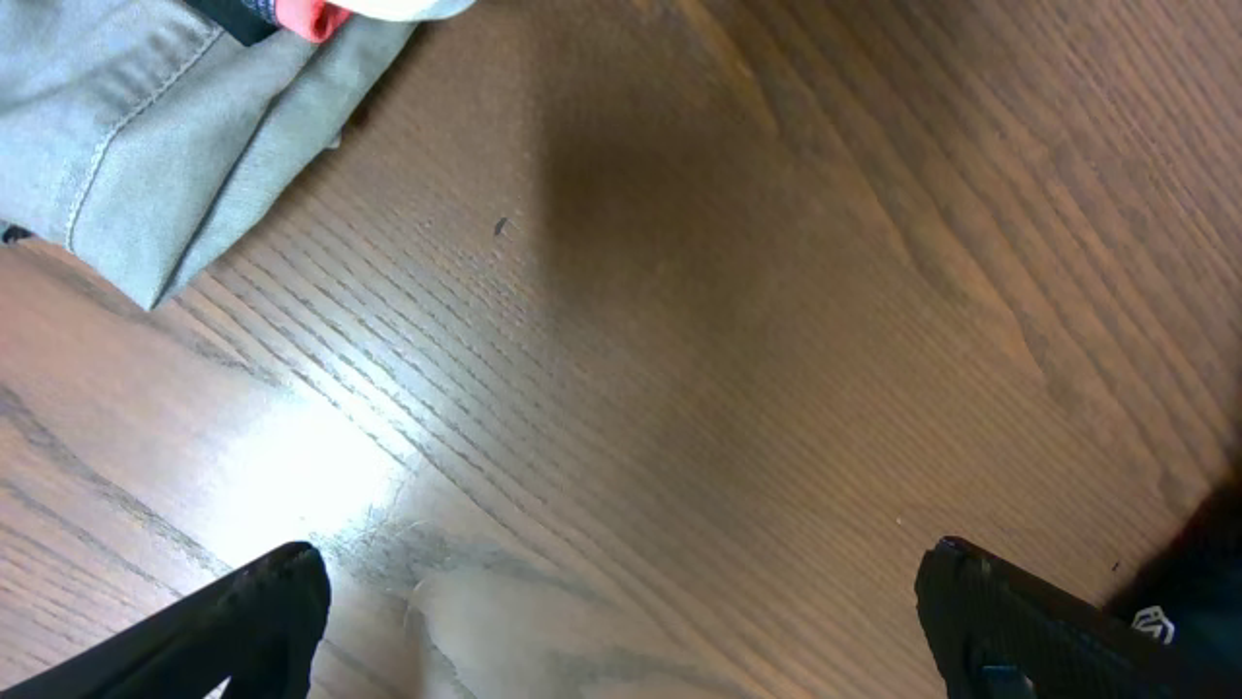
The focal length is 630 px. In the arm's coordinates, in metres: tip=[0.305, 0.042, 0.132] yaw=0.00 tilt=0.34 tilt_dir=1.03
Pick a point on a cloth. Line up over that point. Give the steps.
Cloth: at (165, 123)
Where the gripper would land: (556, 376)
Error right in the picture ~ -0.102 m
Error up in the picture ~ 0.079 m
Picture right, in the arm's axes = (cos(yaw), sin(yaw)) = (cos(0.00), sin(0.00)) = (1.000, 0.000)
Picture up, in the arm's axes = (-sin(yaw), cos(yaw)) = (0.000, 1.000)
Move = error right * picture right + error up * picture up = -0.102 * (1.000, 0.000) + 0.079 * (0.000, 1.000) = (-0.102, 0.079) m
Target = tip + move = (0.305, 0.042) + (-0.102, 0.079) = (0.203, 0.121) m
Length of the move = sqrt((-0.102)**2 + 0.079**2) = 0.129 m
Lined up before moving (within 0.02 m)? 0.129 >= 0.02, so no
